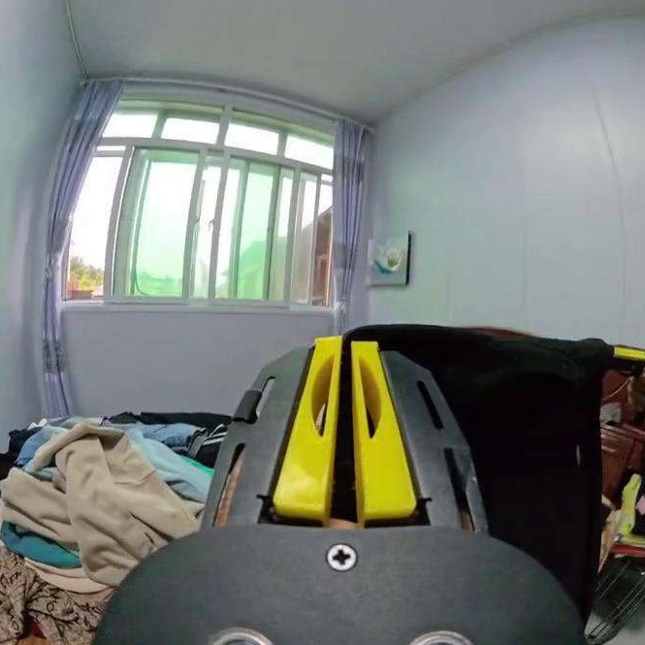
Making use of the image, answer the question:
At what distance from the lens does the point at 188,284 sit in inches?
93.40

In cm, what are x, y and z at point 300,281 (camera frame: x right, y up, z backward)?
(-24.0, 43.9, -292.1)

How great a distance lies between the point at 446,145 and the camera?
195.5cm

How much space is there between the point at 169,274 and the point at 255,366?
118.9 centimetres

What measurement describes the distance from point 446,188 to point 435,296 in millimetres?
922

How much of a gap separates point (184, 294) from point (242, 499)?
2.64 m

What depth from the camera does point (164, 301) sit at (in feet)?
7.31

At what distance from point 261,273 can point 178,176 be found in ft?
4.28

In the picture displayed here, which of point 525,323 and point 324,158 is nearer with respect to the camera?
point 525,323

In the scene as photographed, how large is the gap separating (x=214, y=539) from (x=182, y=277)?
8.780 feet

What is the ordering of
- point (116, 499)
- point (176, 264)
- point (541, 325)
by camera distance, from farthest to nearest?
1. point (176, 264)
2. point (541, 325)
3. point (116, 499)

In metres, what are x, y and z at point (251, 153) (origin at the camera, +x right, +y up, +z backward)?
(-0.750, 1.755, -2.505)

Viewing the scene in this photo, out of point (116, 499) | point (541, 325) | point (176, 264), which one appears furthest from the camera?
point (176, 264)

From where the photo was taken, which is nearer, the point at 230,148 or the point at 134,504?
the point at 134,504

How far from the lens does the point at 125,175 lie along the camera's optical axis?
1988 millimetres

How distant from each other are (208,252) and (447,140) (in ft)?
7.87

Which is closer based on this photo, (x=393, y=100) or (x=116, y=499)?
(x=116, y=499)

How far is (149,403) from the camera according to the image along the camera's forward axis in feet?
7.00

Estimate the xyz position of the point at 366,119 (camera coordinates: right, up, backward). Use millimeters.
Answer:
(493, 2499, -2816)

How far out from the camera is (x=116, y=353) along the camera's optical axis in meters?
2.00

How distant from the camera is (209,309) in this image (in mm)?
2388

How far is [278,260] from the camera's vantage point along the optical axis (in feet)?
9.18

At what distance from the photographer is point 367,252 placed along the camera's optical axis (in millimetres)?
2943
